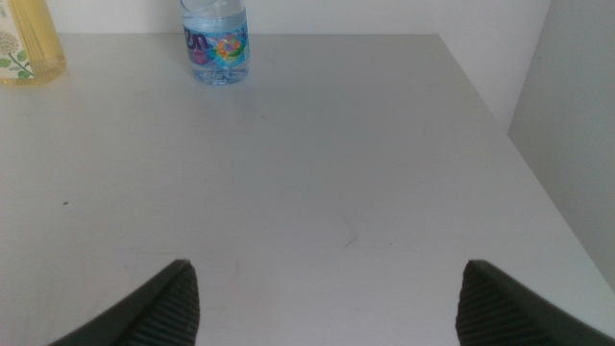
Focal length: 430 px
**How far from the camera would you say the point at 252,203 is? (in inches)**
13.0 inches

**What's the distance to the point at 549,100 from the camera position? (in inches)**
23.1 inches

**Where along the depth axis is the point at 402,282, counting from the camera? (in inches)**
10.7 inches

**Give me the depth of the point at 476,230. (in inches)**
12.2 inches

